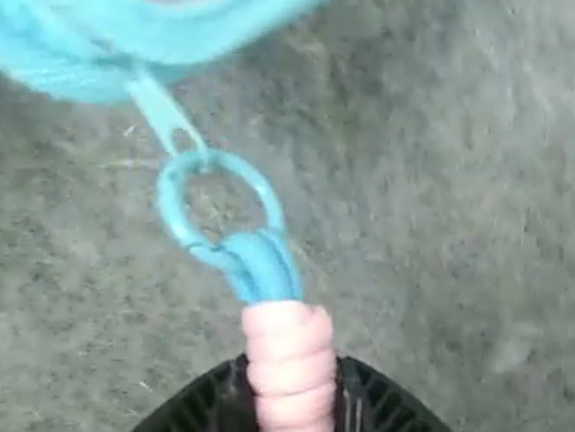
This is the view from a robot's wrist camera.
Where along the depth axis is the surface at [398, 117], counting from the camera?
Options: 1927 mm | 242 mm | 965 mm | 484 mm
242 mm
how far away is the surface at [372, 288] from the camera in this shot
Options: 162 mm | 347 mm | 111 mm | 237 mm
237 mm
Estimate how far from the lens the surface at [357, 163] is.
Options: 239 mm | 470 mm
239 mm
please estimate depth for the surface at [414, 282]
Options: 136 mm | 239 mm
239 mm
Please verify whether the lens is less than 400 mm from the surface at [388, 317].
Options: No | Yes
Yes
